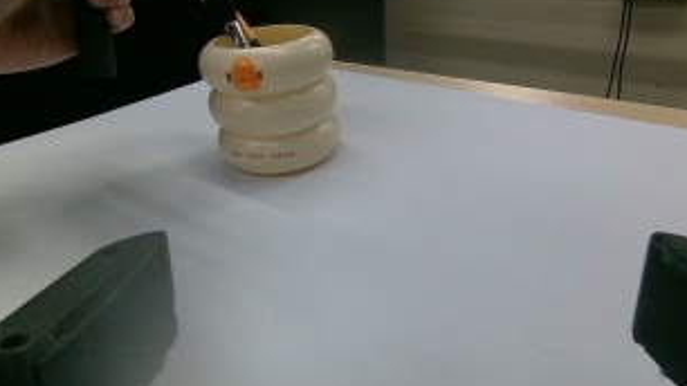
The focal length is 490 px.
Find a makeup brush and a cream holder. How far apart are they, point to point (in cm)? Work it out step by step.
Makeup brush: at (218, 1), depth ≈ 37.1 cm
Cream holder: at (270, 102), depth ≈ 35.2 cm
Offset in the image plane ≈ 9.2 cm
Depth offset = 37.1 − 35.2 = 1.9 cm
Straight-line distance = √(offset in the image plane² + depth offset²) = √(9.2² + 1.9²) = 9.4 cm
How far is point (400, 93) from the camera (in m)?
0.532
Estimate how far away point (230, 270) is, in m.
0.289
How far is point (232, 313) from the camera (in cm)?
25.7
